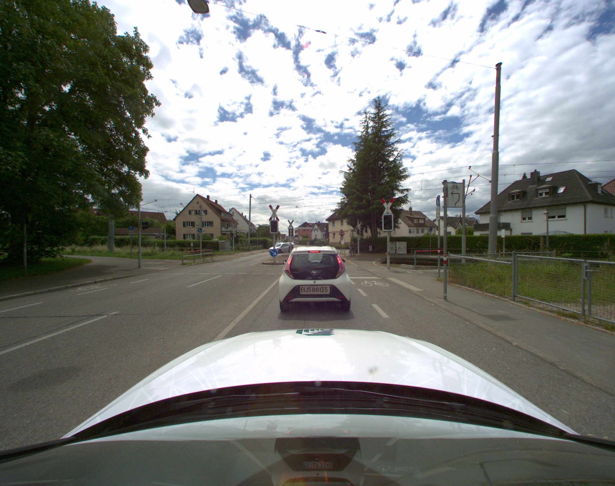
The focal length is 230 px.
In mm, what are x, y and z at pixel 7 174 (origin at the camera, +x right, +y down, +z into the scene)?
(-9985, -2178, 7555)

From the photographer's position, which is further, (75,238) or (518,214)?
(518,214)

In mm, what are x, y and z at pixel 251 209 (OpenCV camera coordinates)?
(-10701, -5599, 40528)

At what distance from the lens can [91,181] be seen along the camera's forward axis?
10.1m

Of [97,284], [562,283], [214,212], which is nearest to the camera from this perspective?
[562,283]

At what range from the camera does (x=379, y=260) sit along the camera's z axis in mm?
21903

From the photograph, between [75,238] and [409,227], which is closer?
[75,238]

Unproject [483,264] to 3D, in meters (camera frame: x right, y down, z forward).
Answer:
(6.09, 0.80, 8.16)

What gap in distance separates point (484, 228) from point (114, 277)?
42042 mm

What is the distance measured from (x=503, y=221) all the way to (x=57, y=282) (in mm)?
45529

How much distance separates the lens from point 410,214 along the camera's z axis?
204 ft

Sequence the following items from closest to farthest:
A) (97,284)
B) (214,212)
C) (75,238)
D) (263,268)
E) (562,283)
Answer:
(562,283) → (97,284) → (263,268) → (75,238) → (214,212)

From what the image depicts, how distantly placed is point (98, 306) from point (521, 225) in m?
43.1

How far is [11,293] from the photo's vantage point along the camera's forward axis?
7.20 metres

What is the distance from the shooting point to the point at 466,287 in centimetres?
732

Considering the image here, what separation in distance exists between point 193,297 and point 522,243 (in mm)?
27900

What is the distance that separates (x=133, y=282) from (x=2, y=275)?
222 inches

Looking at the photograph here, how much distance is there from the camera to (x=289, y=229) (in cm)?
3016

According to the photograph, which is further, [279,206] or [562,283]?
[279,206]

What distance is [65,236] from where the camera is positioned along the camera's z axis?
13.9 m

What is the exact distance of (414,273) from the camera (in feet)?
37.8

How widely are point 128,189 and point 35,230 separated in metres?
4.93

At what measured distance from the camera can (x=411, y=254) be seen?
24702mm
